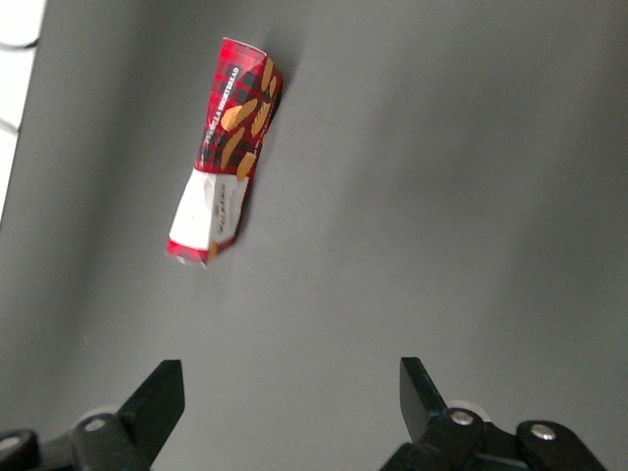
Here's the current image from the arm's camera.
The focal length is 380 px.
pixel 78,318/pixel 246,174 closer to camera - pixel 246,174
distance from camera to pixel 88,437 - 9.8 cm
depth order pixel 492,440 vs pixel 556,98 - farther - pixel 556,98
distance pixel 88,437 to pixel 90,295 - 42.7 cm
